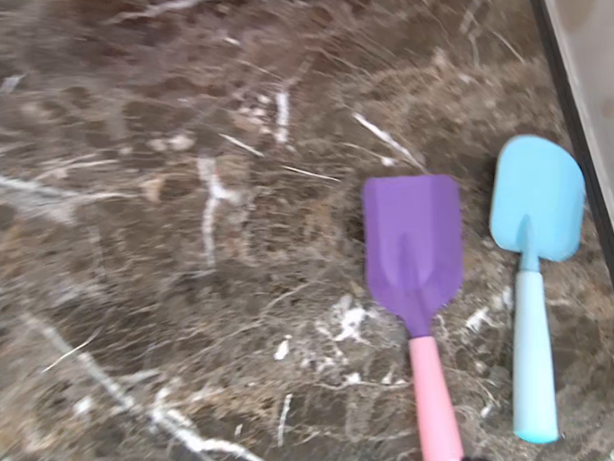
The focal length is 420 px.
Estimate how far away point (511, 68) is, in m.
0.36
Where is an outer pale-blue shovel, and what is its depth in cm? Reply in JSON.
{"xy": [536, 215], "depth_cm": 30.9}
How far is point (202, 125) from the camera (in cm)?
29.3
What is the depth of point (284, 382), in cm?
26.4
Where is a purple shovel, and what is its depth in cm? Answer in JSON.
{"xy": [411, 207], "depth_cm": 28.1}
